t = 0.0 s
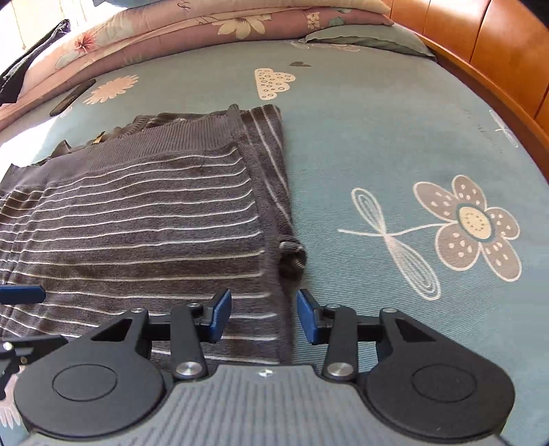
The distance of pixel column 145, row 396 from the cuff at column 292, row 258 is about one hundred fifty millimetres.
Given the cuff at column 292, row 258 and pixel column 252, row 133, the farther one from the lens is pixel column 252, row 133.
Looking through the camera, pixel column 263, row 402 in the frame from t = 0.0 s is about forty-seven millimetres away.
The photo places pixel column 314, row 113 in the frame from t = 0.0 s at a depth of three hundred nineteen millimetres.
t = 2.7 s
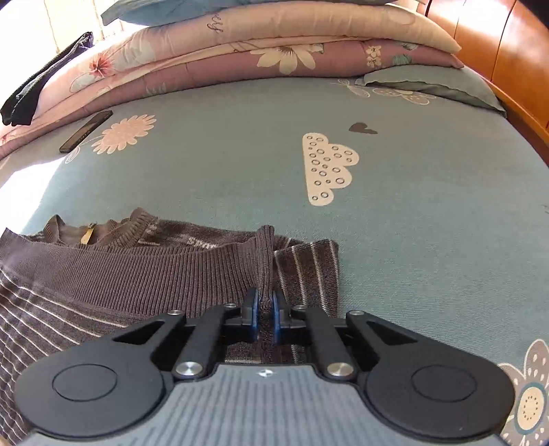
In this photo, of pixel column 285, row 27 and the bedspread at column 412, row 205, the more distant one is pixel column 285, row 27.
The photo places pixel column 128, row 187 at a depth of three hundred twelve millimetres.
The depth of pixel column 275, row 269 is one hundred eighty-seven millimetres.
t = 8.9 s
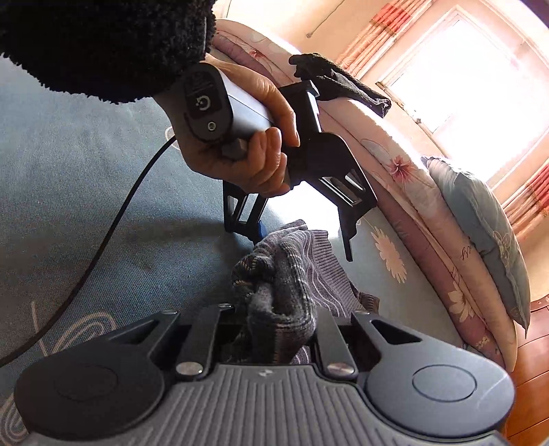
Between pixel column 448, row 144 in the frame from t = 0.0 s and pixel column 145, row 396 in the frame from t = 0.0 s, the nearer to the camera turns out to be pixel column 145, row 396 in the frame from t = 0.0 s.
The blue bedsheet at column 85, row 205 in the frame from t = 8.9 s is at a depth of one hundred eighty-nine millimetres.
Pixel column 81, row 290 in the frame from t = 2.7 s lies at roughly two hundred one millimetres from the camera.
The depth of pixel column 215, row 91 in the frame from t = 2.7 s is four hundred ninety-seven millimetres.
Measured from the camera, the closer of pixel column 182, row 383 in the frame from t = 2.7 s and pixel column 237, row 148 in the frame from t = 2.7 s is pixel column 182, row 383 in the frame from t = 2.7 s.
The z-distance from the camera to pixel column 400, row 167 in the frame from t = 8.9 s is six hundred fifty-nine millimetres.
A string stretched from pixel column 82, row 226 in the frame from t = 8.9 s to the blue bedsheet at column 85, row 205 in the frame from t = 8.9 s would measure twenty-four millimetres.
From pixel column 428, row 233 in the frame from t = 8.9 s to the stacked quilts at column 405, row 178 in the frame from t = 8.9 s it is one hundred seventy-nine millimetres.
